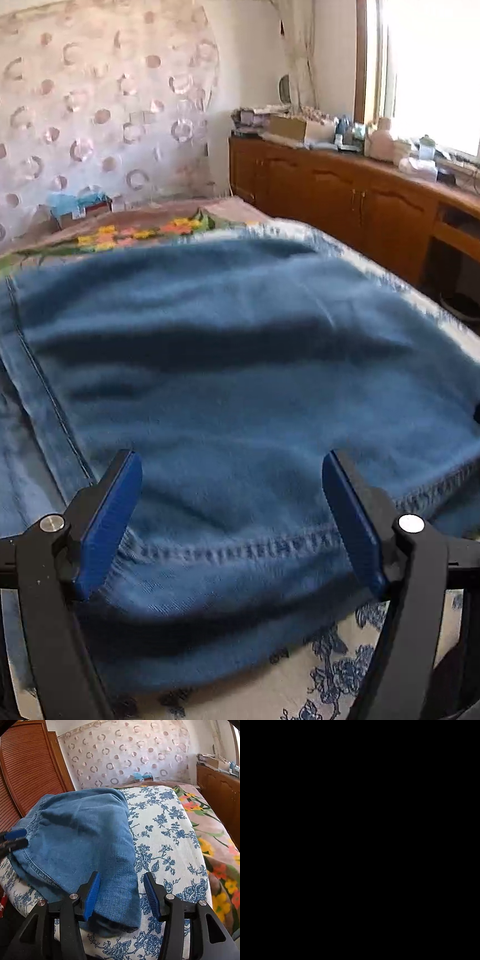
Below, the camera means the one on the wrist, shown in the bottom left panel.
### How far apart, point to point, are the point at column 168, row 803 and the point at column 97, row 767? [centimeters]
Somewhere around 227.7cm.

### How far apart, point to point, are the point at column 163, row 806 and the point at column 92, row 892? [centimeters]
Somewhere around 26.8cm.

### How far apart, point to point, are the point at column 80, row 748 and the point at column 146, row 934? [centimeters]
Somewhere around 268.7cm.

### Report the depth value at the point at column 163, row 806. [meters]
Maybe 0.282m.

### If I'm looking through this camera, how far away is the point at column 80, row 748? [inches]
I'd say 69.6in.

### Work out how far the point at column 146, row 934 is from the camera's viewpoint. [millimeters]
It's 101mm away.

